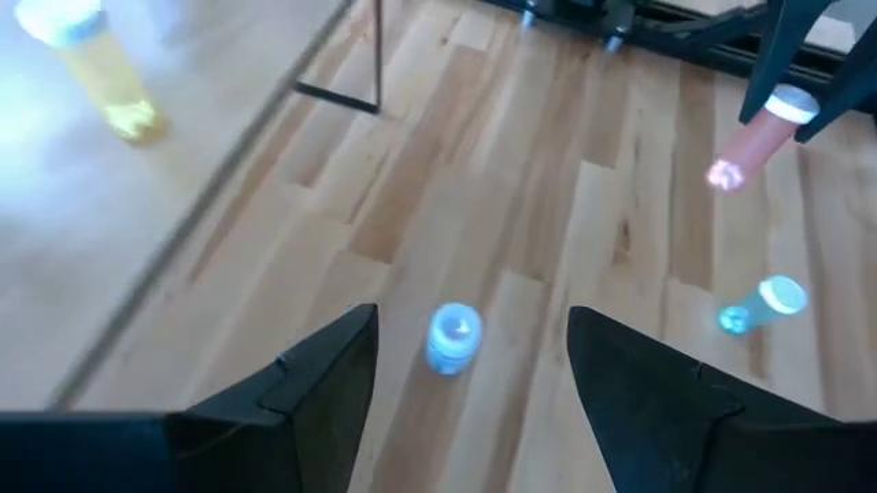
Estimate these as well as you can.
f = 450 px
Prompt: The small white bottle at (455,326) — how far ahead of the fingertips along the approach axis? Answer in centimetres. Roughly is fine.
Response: 15 centimetres

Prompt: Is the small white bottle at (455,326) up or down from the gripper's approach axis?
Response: down

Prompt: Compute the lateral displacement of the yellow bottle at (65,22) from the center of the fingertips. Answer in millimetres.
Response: left: 153 millimetres

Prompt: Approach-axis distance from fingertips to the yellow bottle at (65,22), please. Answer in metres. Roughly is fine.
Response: 0.09 metres

